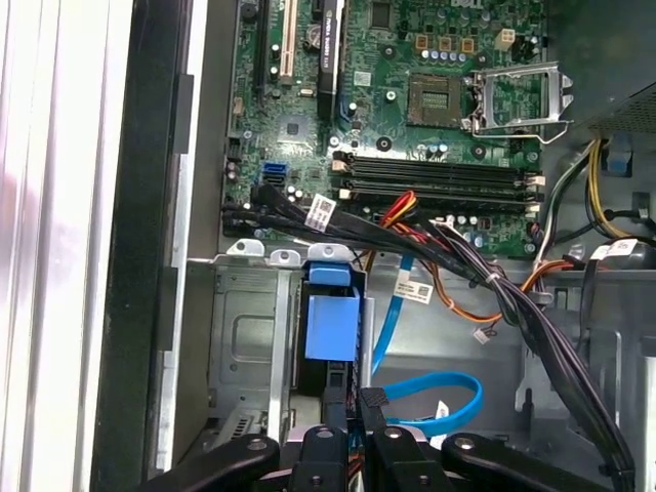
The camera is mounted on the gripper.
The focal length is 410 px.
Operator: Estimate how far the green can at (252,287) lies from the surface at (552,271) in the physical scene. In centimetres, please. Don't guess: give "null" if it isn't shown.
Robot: null
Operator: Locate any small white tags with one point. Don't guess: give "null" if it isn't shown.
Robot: (321,213)
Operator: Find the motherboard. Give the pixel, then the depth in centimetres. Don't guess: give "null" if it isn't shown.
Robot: (411,103), 31.5 cm
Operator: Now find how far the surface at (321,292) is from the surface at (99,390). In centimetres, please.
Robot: 9.0 cm.
